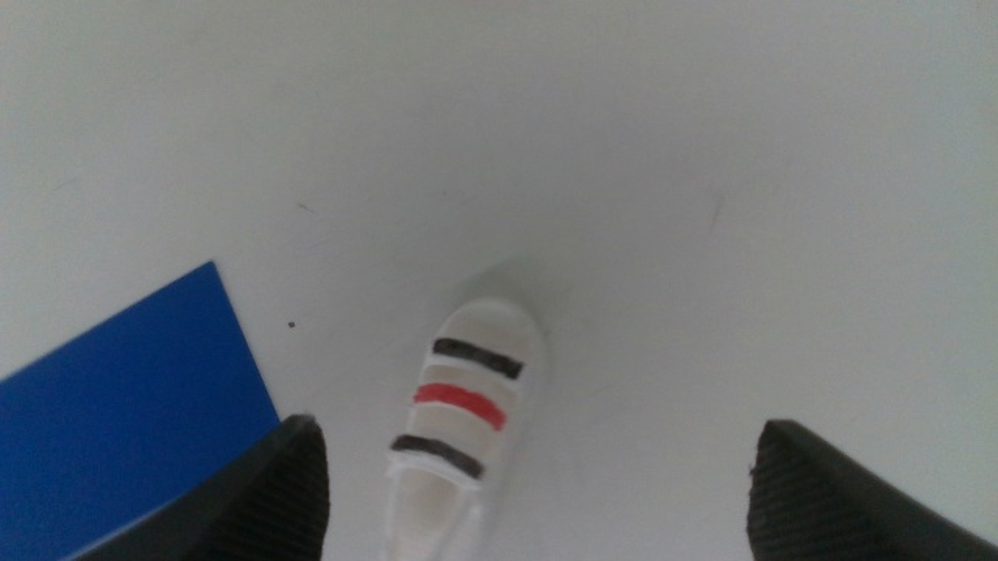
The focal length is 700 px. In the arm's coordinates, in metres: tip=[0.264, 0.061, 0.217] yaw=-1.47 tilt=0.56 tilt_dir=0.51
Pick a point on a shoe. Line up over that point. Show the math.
Shoe: pixel (456, 419)
Going straight down, the gripper lands at: (623, 421)
Gap right in the picture: about -0.062 m
Gap up in the picture: about 0.001 m
Picture right, in the arm's axes = (cos(yaw), sin(yaw)) = (cos(-1.47), sin(-1.47)) = (0.101, -0.995)
Picture up, in the arm's axes = (-sin(yaw), cos(yaw)) = (0.995, 0.101)
Move = gap right * picture right + gap up * picture up = -0.062 * (0.101, -0.995) + 0.001 * (0.995, 0.101) = (-0.005, 0.062) m
Goal = tip + move = (0.264, 0.061) + (-0.005, 0.062) = (0.259, 0.123) m
Distance to move = sqrt((-0.005)^2 + 0.062^2) = 0.062 m
Lined up before moving (within 0.02 m)? 0.062 >= 0.02, so no
